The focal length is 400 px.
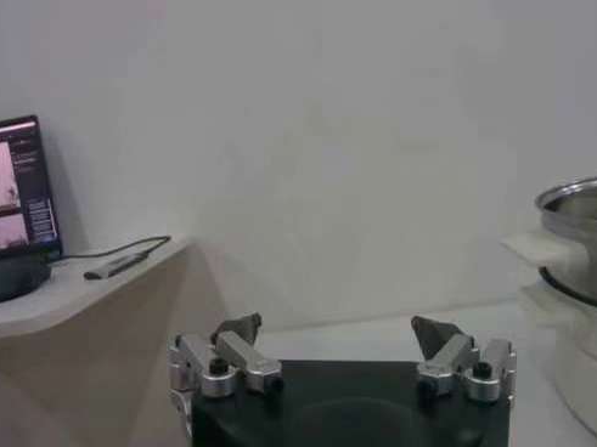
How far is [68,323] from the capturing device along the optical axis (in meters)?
0.821

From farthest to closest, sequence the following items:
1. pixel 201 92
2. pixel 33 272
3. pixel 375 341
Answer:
1. pixel 201 92
2. pixel 375 341
3. pixel 33 272

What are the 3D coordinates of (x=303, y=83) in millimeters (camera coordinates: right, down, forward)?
(9, -229, 654)

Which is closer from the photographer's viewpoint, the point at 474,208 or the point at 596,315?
the point at 596,315

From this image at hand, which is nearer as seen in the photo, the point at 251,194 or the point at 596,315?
the point at 596,315

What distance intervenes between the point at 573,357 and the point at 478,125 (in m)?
0.378

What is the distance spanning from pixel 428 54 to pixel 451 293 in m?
0.394

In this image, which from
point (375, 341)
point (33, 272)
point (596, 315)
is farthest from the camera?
point (375, 341)

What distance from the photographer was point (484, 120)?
24.15 inches

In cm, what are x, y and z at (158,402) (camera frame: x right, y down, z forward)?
(-28.2, 36.3, 82.5)

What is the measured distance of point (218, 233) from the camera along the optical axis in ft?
2.395

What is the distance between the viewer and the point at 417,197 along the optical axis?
2.147 feet

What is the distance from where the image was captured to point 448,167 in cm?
63.6

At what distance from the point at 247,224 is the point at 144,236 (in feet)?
0.653

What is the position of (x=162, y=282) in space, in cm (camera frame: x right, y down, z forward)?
(-25.5, 11.1, 76.8)

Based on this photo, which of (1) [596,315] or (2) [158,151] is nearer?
(1) [596,315]

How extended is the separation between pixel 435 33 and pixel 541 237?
1.279 ft

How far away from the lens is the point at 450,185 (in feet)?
2.103

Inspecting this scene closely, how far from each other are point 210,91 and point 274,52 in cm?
12.5

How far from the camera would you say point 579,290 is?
1.116ft

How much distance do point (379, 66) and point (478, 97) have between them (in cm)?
16.3

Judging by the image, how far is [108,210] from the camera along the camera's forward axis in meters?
0.759

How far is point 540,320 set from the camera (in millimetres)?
363
